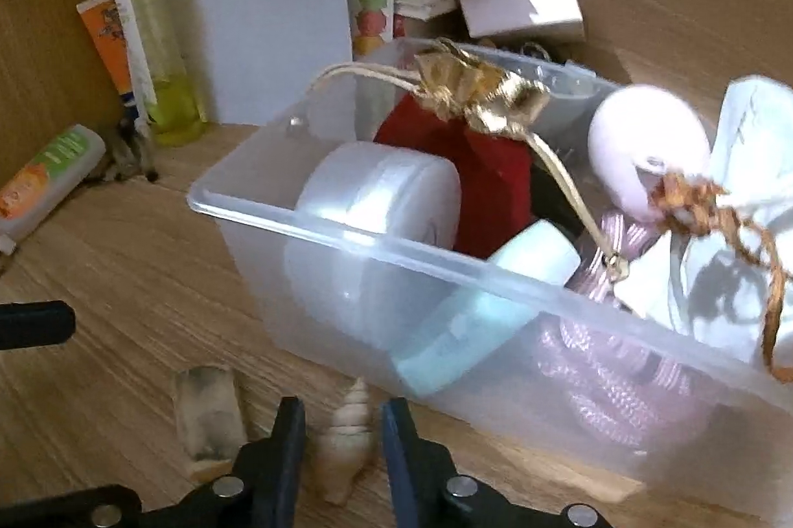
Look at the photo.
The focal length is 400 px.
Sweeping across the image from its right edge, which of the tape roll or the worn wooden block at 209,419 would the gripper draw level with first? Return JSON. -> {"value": "the tape roll"}
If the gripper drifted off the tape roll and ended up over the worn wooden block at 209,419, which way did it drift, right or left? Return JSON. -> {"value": "left"}
